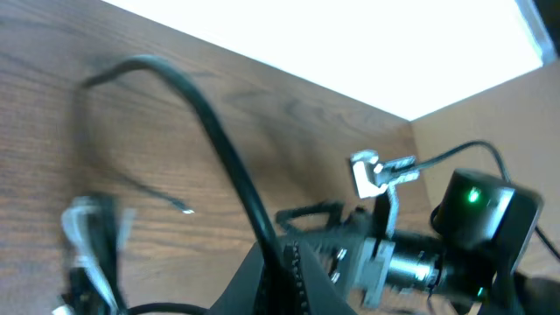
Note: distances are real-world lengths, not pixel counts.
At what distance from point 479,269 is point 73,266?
397 millimetres

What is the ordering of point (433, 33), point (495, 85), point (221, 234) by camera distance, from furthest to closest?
point (495, 85)
point (433, 33)
point (221, 234)

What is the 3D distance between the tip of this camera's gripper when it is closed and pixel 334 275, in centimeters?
15.9

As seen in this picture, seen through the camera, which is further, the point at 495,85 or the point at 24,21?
the point at 495,85

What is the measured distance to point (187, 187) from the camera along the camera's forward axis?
1.305ft

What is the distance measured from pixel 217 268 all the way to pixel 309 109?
0.381 m

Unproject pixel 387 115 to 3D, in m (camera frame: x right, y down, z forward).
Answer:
(0.323, -0.132, 0.872)

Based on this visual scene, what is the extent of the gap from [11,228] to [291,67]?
1.675ft

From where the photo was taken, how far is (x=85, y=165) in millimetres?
326

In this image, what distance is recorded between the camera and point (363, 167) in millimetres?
261

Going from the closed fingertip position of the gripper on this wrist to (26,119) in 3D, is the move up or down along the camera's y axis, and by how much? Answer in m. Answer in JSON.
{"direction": "up", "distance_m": 0.075}

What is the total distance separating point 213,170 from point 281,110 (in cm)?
20.5

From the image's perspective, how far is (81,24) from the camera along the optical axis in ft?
1.206

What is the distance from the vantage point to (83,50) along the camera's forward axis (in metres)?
0.360

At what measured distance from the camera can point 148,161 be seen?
1.224ft

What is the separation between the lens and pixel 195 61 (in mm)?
468

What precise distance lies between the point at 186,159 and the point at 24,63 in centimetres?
20.9

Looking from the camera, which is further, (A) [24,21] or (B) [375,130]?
(B) [375,130]

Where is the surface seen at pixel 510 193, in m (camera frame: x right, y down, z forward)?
(0.188, 0.029, 0.231)

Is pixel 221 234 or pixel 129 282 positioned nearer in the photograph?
pixel 129 282

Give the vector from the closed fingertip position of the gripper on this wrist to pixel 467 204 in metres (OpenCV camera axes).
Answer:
(0.162, 0.006, 0.149)

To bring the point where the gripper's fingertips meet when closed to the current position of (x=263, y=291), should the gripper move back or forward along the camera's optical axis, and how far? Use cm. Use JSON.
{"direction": "back", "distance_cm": 2.6}

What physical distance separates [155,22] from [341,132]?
44.6cm

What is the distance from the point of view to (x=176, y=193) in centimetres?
38.5

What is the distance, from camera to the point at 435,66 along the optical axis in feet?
2.167

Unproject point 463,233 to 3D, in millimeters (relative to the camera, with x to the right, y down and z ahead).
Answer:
(160, 66, 248)

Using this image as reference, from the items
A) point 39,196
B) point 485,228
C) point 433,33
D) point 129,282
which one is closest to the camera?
point 485,228
